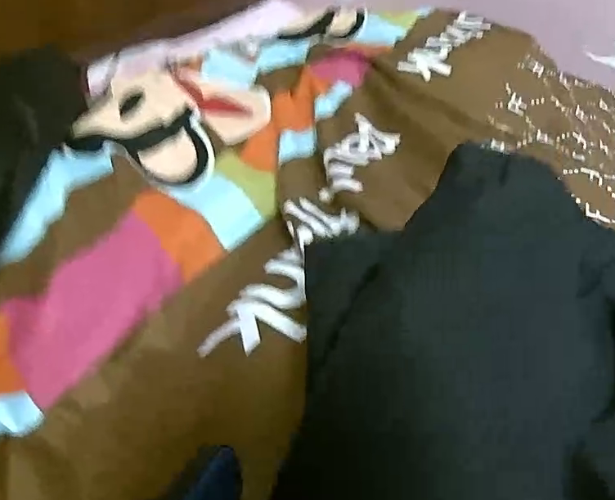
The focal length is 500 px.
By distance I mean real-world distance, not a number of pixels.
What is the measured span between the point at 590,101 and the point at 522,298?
2.698 ft

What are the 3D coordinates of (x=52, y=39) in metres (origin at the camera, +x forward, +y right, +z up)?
(0.642, -0.403, 0.315)

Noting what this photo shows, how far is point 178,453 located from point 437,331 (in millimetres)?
176

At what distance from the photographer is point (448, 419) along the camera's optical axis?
0.131 meters

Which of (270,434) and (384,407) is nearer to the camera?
(384,407)

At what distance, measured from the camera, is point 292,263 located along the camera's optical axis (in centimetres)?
38.7

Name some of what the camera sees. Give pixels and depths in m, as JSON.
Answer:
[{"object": "large black garment", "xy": [527, 374], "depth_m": 0.141}]

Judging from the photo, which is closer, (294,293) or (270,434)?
(270,434)

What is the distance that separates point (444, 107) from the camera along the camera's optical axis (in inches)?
24.94

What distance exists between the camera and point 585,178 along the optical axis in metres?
0.477

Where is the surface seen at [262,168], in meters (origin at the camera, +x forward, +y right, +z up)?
(0.521, -0.049, 0.084)

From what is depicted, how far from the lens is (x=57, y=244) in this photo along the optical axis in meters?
0.385

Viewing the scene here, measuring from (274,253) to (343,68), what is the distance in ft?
1.443

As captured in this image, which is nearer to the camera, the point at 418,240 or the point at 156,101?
the point at 418,240

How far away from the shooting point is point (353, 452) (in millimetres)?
127

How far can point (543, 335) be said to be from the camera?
0.492ft

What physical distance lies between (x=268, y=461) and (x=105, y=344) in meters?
0.151

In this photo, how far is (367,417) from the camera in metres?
0.134
